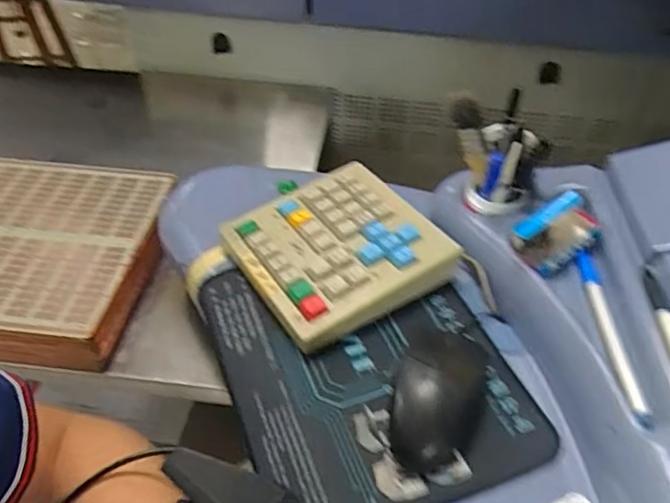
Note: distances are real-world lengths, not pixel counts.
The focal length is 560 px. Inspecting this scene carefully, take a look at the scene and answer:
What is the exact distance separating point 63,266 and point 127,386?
14.3cm

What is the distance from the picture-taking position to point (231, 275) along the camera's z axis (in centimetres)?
50.1

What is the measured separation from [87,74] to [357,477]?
0.884 metres

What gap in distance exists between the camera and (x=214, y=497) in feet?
0.847

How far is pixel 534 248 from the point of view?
46.6 centimetres

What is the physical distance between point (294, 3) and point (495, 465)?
29.71 inches

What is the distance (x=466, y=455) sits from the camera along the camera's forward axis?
37.9 cm

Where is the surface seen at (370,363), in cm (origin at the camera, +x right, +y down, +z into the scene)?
(2.8, 8.6, 43.5)

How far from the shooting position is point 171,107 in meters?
0.989

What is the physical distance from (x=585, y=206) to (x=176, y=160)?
59.9 centimetres

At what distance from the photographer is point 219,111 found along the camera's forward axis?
3.142 ft

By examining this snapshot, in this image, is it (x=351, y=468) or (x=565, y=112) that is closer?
(x=351, y=468)

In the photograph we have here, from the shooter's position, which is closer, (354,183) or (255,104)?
(354,183)

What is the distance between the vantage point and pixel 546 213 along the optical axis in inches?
17.74

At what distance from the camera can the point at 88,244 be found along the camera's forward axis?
60.6 cm

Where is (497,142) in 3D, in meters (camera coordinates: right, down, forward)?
(0.146, -0.097, 0.506)

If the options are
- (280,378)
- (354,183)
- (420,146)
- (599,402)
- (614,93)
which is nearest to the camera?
(599,402)

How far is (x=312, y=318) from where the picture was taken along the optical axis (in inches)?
17.26

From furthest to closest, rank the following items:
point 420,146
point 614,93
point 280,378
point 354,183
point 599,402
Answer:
1. point 420,146
2. point 614,93
3. point 354,183
4. point 280,378
5. point 599,402

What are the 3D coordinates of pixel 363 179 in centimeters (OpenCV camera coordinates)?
(2.7, -6.9, 54.2)

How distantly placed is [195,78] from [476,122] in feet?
2.128

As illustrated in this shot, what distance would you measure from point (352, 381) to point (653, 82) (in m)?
0.720
